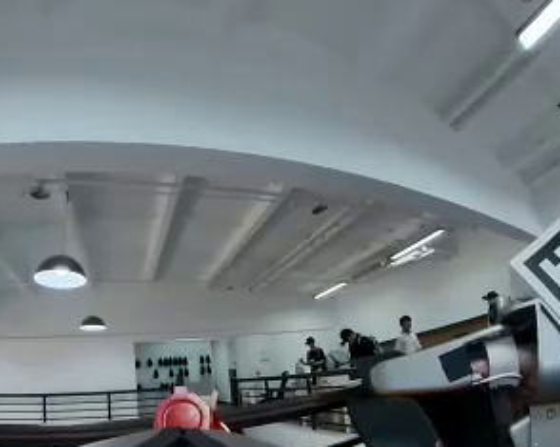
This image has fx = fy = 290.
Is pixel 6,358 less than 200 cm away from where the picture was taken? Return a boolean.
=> False
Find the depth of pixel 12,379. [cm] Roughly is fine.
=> About 356 cm.
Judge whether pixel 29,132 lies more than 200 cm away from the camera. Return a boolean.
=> False
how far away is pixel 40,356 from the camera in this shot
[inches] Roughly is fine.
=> About 163 in.
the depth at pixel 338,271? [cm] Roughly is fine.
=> About 726 cm.
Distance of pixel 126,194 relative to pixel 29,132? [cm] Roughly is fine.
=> About 275 cm.
